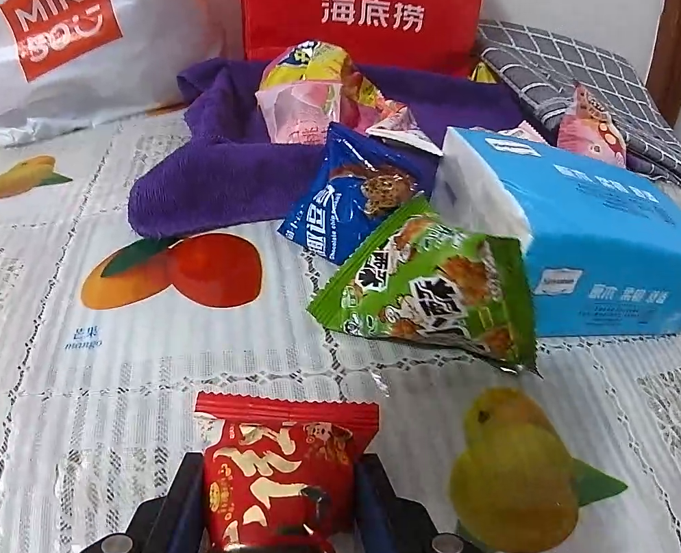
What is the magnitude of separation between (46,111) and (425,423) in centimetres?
38.0

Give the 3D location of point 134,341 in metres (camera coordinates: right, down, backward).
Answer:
(-0.079, 0.023, -0.146)

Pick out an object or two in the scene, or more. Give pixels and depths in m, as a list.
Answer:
- glossy table [27, 307]: 0.152 m

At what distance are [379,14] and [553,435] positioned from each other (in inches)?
14.48

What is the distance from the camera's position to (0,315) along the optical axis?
0.146 meters

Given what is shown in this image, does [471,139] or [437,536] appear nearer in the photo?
[437,536]

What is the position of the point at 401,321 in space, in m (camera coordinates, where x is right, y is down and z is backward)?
(0.021, 0.015, -0.146)

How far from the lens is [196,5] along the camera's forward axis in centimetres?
30.4

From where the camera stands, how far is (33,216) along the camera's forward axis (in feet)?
0.669

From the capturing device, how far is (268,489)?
90 mm

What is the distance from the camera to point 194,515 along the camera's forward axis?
0.269 ft

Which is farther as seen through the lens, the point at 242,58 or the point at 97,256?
the point at 242,58

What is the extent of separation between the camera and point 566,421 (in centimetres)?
14.3

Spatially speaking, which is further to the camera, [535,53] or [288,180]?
[535,53]

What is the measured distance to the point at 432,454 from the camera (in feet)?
0.416

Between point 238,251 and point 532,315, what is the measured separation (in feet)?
0.424

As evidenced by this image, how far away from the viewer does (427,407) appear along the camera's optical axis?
0.141 metres
